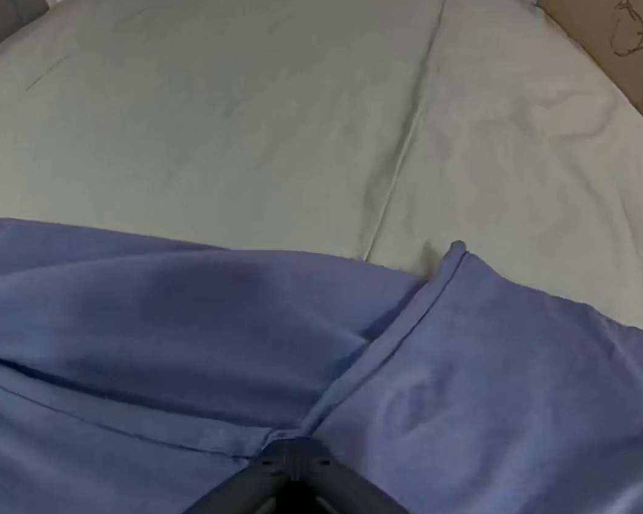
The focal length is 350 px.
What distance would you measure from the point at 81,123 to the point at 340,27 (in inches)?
12.44

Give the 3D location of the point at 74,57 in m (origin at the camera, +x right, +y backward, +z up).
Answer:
(-0.345, -0.369, 0.306)

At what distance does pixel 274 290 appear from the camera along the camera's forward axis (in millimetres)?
175

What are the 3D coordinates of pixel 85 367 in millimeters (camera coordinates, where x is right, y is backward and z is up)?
(-124, -148, -56)

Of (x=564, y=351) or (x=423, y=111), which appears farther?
(x=423, y=111)

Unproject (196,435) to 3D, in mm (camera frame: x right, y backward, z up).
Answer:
(-58, -140, -83)

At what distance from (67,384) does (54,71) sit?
456mm

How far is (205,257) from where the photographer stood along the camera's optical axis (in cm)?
18.2

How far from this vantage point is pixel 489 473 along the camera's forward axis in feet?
0.43

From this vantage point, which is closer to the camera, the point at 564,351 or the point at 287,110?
the point at 564,351

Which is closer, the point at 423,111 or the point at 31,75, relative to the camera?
the point at 423,111

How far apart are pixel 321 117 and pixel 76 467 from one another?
0.938 ft

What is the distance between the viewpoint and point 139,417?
5.59 inches

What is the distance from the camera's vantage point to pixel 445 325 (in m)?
0.17

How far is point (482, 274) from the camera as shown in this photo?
185 millimetres

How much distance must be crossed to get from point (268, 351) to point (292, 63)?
0.930ft

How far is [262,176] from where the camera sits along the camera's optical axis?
224 mm

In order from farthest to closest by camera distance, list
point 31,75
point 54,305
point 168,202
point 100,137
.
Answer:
point 31,75 → point 100,137 → point 168,202 → point 54,305

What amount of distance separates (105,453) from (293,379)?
0.344 ft

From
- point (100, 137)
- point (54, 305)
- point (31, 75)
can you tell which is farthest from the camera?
point (31, 75)

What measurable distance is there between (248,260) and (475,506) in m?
0.17

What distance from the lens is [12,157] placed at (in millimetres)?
246

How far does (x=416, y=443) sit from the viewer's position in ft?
0.46
